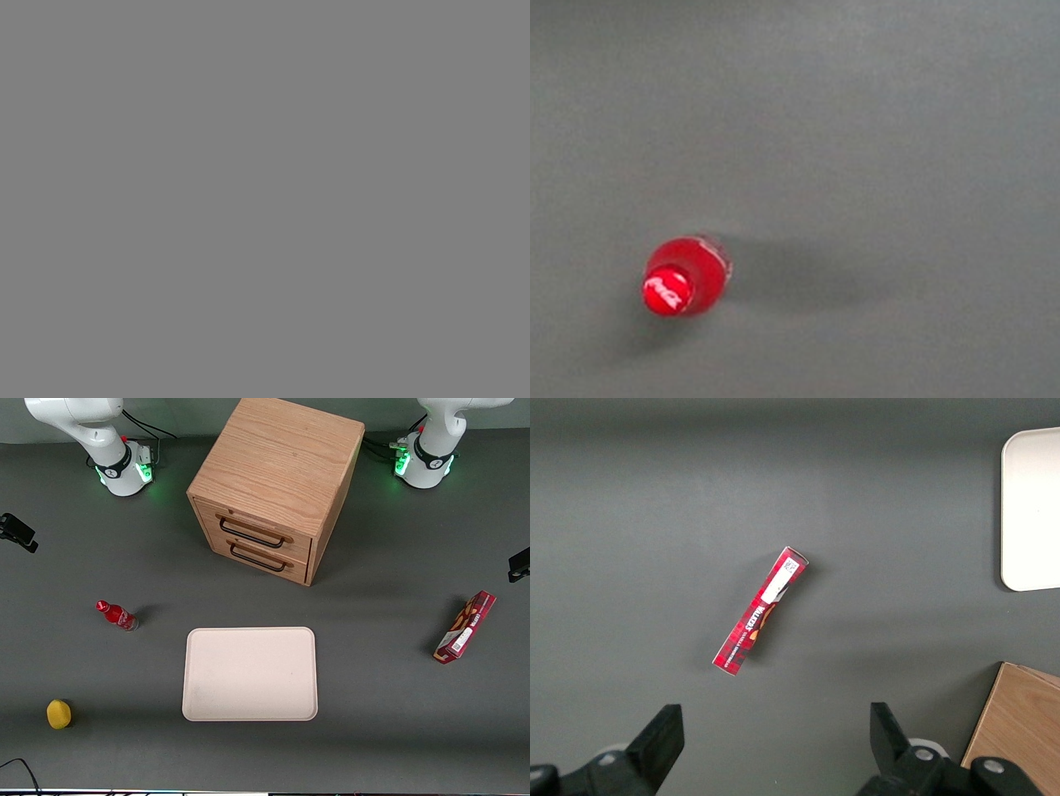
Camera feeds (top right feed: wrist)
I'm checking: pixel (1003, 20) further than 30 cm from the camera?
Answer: Yes
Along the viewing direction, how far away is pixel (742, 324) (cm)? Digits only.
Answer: 58.1
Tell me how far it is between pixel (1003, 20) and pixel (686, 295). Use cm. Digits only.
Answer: 32.5
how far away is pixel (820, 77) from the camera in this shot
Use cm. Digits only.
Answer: 58.6
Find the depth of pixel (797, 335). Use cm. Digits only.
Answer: 58.3
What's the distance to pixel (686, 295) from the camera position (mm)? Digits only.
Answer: 451
